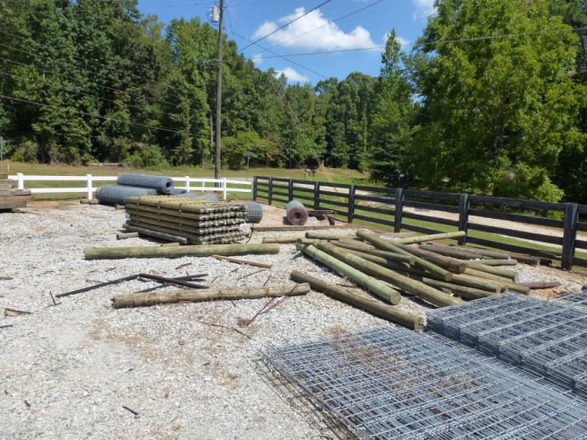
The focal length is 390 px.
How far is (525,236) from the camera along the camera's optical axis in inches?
344

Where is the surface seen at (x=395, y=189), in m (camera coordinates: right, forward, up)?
(3.06, 11.57, 0.90)

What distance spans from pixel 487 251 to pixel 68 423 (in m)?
8.12

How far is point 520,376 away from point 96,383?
3781mm

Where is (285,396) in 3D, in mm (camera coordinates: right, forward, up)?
(-71, 3273, -1494)

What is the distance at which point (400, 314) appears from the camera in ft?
16.0

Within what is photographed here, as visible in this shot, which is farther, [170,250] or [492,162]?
[492,162]

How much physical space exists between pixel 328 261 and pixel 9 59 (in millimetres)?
50420

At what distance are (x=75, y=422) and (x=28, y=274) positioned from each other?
170 inches

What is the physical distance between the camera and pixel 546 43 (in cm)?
1936

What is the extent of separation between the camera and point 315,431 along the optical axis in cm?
285

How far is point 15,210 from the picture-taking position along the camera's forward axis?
11.8 meters

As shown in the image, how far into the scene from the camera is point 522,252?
8953mm

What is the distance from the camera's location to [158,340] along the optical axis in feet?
13.8

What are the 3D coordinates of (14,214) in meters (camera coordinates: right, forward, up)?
(-8.39, 11.60, 0.17)

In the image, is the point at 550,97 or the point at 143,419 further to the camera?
the point at 550,97

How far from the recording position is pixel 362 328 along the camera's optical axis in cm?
479

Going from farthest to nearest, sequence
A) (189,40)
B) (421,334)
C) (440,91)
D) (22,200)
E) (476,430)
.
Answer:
1. (189,40)
2. (440,91)
3. (22,200)
4. (421,334)
5. (476,430)

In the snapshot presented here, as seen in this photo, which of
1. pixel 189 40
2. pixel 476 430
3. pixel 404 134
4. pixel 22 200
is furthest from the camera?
pixel 189 40

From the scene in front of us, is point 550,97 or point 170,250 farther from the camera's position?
point 550,97

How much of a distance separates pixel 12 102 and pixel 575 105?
48304 mm

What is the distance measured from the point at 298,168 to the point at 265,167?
21.3 feet

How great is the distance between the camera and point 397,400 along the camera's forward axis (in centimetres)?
307
